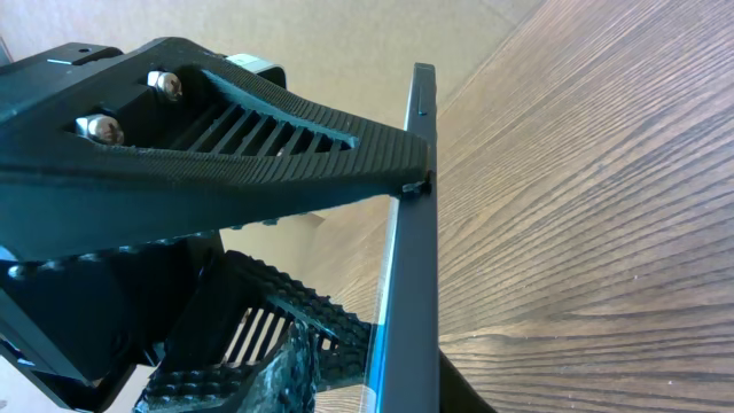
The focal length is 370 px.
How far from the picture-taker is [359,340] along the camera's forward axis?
133 mm

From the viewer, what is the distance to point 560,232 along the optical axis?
276 millimetres

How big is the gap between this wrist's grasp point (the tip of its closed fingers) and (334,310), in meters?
0.05

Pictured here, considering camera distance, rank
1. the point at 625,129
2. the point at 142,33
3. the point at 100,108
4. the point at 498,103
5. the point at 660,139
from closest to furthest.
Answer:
the point at 100,108 < the point at 660,139 < the point at 625,129 < the point at 498,103 < the point at 142,33

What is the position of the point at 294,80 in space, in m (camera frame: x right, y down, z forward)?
(-0.118, -0.210, 0.633)

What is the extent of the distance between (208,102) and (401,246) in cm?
6.1

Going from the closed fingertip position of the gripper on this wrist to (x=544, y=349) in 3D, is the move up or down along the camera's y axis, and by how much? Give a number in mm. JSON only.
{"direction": "down", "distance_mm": 63}

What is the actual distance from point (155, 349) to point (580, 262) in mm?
252

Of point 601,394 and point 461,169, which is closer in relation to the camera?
point 601,394

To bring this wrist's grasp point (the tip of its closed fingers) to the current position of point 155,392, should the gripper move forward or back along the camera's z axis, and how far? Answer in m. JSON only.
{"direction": "forward", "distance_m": 0.021}

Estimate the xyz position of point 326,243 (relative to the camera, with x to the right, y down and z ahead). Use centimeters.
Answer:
(-9.0, 9.5, 89.6)

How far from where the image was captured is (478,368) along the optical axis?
29.6cm

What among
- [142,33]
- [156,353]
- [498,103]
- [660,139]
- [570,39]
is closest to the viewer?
[156,353]

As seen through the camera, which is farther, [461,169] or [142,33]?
[142,33]

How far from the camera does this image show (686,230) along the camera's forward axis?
0.20 meters

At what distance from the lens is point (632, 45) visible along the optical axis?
28.4 cm

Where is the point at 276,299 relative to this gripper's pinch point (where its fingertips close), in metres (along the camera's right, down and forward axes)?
(-0.034, 0.003, 0.051)

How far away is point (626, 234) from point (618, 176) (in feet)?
0.15

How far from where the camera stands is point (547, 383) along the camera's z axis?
0.24m

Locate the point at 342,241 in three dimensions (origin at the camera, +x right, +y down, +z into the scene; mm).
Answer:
(-44, 77, 775)

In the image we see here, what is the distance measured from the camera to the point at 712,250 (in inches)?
7.32

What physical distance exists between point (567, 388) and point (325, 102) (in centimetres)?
55.4

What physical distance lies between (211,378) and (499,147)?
353 mm

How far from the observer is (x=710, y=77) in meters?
0.22

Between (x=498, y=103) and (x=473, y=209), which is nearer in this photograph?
(x=473, y=209)

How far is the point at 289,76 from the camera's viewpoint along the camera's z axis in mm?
625

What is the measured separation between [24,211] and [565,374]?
26.8 centimetres
